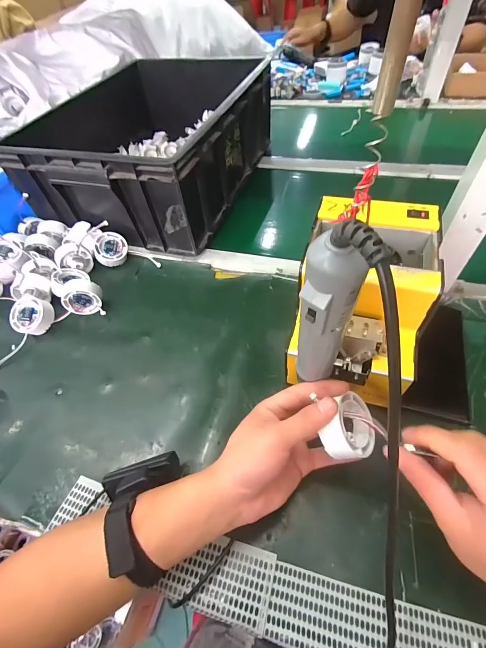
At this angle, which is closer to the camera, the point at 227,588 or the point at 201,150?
the point at 227,588

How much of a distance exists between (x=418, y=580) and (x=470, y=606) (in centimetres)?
3.7

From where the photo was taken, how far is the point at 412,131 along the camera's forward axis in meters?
0.868

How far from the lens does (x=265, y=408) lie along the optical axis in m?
0.285

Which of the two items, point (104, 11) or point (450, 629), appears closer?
point (450, 629)

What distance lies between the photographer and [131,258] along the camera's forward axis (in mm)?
558

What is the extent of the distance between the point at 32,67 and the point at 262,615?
1075 millimetres

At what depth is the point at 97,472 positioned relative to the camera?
350 mm

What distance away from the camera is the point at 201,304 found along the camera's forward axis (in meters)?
0.486

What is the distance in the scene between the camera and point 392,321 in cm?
13.2

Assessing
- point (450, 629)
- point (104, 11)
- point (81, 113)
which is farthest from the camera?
point (104, 11)

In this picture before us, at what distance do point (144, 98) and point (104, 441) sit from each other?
0.822 meters

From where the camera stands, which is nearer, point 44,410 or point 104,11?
point 44,410

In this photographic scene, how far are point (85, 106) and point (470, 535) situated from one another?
0.915 m

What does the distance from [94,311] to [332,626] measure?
47.7 centimetres

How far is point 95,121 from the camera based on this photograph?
27.81 inches

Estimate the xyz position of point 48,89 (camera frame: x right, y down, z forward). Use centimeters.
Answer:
(-45.6, -55.1, 73.2)

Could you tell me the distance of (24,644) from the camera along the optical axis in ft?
0.751

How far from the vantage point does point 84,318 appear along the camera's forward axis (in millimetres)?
497

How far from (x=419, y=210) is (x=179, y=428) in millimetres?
358

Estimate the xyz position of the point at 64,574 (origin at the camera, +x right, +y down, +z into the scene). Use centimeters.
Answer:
(-13.6, 19.1, 23.8)

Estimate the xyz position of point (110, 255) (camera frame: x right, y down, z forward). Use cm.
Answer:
(-22.9, -11.8, 54.1)

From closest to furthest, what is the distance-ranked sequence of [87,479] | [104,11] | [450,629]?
[450,629] < [87,479] < [104,11]
